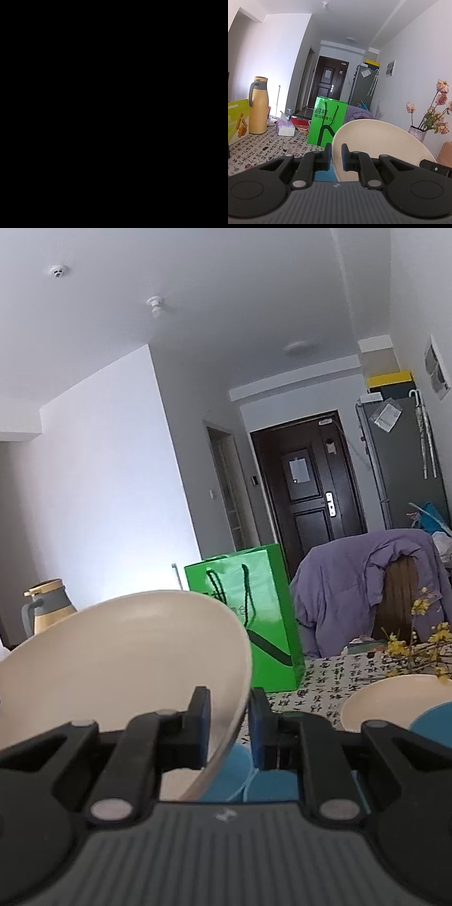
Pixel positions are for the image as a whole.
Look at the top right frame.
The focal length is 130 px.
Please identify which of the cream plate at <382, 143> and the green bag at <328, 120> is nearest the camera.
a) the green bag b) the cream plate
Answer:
b)
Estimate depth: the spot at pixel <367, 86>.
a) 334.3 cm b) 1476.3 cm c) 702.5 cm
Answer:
a)
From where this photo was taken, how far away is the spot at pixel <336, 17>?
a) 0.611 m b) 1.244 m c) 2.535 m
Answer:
c)
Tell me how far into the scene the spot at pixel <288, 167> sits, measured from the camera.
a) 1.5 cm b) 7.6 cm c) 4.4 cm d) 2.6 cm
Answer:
b)
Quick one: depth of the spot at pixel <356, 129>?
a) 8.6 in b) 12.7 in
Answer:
a)
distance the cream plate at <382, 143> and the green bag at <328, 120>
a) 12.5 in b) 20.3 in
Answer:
b)
